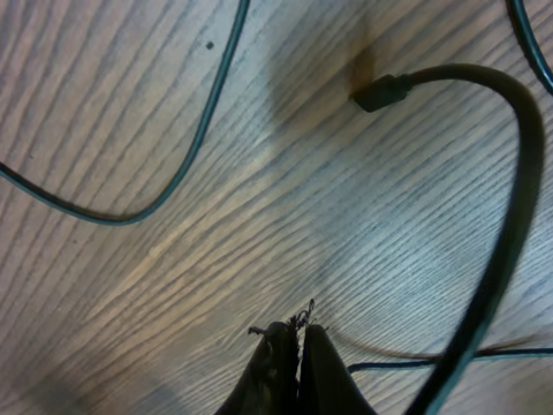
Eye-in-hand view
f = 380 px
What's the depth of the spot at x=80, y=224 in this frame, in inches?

8.8 inches.

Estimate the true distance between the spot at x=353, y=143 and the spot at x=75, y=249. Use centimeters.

17.5 centimeters.

